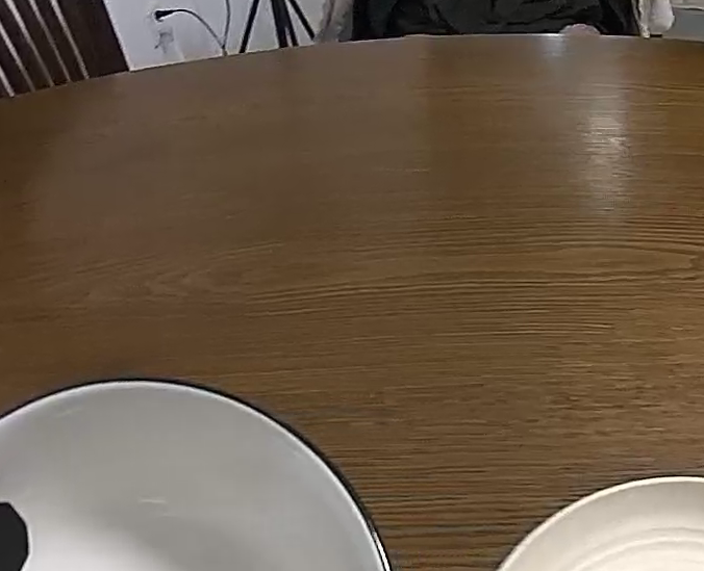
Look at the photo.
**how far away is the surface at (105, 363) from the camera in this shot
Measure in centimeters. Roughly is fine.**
46

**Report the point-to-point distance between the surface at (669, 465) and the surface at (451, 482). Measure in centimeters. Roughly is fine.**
11

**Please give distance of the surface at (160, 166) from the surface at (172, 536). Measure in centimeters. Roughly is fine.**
50

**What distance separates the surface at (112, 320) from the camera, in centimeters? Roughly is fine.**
49

